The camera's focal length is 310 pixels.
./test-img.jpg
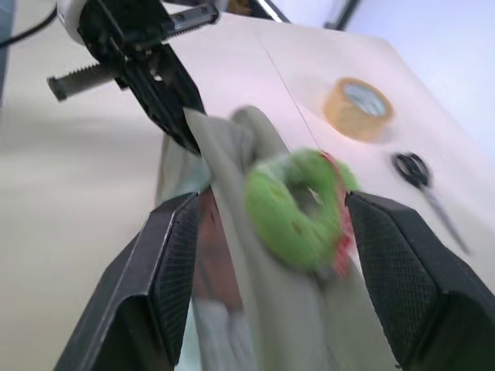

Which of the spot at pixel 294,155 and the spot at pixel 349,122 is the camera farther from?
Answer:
the spot at pixel 349,122
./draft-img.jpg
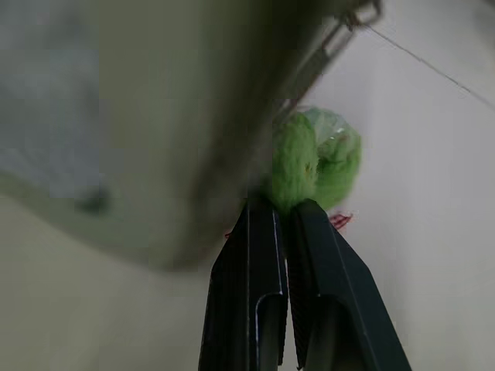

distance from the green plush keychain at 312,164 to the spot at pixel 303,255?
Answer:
3.0 cm
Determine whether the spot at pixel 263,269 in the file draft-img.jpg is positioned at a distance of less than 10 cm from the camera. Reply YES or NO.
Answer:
YES
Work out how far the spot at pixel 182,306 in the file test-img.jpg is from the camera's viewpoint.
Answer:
7.5 cm
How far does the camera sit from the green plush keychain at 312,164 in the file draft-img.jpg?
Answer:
8.6 cm
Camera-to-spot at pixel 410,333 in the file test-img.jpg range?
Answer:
6.6 cm
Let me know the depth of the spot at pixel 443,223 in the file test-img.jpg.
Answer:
42.9 cm
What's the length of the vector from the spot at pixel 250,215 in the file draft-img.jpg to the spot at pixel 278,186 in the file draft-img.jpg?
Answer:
1.1 cm
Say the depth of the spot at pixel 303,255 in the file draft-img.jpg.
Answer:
6.6 cm
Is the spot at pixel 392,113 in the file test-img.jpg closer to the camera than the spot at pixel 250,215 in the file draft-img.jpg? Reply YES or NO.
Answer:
NO
